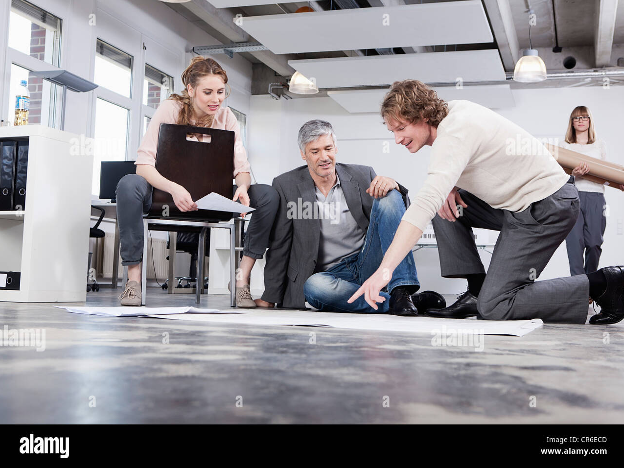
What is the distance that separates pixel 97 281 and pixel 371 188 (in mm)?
4504

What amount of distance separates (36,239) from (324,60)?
4.81 meters

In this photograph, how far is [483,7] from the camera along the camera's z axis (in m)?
5.26

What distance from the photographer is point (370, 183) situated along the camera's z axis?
246cm

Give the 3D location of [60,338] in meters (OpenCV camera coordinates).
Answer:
(-0.44, 0.18, 1.02)

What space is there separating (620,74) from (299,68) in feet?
13.2

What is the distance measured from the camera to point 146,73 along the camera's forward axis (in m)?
7.05

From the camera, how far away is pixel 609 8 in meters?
5.66

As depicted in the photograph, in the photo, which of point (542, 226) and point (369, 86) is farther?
point (369, 86)

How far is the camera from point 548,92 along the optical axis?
26.1 ft

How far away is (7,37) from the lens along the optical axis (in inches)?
194

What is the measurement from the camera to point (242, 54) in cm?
881

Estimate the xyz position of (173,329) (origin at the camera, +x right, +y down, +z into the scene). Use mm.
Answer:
(-296, 204, 1243)

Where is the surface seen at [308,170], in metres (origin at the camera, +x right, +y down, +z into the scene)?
(-0.01, -0.28, 2.54)

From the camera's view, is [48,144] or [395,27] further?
[395,27]

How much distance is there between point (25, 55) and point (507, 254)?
15.8ft

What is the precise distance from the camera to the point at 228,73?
27.7 feet

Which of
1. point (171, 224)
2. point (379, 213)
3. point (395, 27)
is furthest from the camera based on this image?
point (395, 27)

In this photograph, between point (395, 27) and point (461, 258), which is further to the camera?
point (395, 27)

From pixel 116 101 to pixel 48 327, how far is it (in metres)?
5.62

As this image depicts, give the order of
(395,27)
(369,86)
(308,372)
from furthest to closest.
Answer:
(369,86), (395,27), (308,372)

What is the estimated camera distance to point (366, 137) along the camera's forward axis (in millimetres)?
8787

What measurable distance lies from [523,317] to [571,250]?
8.56ft
